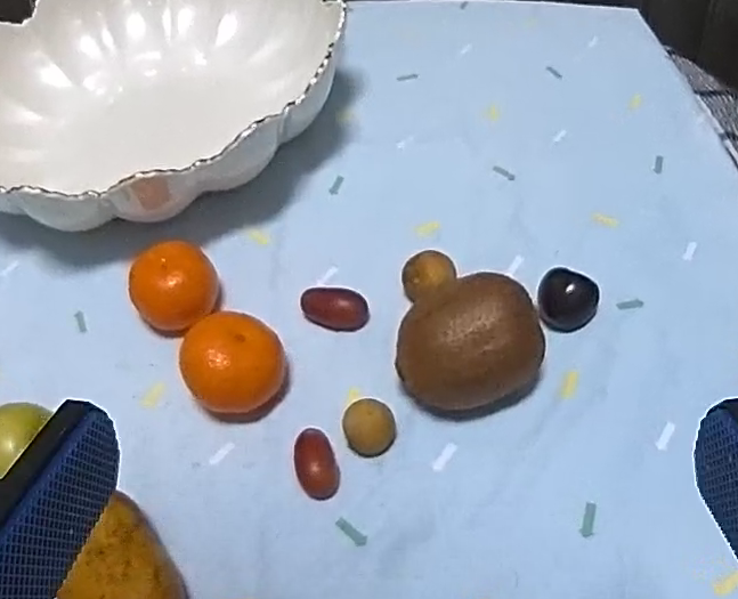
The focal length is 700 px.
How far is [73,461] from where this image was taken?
0.096 m

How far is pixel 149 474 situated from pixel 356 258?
154 millimetres

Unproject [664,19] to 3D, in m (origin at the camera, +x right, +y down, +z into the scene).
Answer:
(0.251, -0.232, 0.523)

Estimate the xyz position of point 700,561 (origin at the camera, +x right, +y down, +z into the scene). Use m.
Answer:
(0.129, 0.109, 0.245)

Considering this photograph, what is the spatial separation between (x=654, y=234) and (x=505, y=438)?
0.147 metres

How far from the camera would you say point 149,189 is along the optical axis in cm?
33.4

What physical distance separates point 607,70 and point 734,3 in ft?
0.429

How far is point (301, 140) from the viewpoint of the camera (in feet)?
1.436

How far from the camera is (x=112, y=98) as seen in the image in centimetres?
48.1

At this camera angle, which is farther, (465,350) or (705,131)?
(705,131)

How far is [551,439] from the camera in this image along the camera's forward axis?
290 millimetres

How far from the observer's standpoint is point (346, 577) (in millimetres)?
262

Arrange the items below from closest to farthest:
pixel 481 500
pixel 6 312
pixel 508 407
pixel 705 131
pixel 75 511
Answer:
pixel 75 511
pixel 481 500
pixel 508 407
pixel 6 312
pixel 705 131

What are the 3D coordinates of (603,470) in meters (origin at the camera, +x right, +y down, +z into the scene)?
(0.097, 0.074, 0.278)

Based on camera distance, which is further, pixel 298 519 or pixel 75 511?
pixel 298 519

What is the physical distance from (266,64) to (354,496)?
32.3cm

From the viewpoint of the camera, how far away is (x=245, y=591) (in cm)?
26.1

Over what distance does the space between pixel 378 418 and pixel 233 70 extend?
1.020 ft

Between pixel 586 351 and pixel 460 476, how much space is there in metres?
0.085

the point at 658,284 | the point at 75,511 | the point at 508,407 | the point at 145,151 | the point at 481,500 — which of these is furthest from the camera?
the point at 145,151

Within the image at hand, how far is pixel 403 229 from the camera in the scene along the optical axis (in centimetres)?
38.1

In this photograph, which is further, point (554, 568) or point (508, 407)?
point (508, 407)

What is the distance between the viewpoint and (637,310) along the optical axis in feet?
1.072
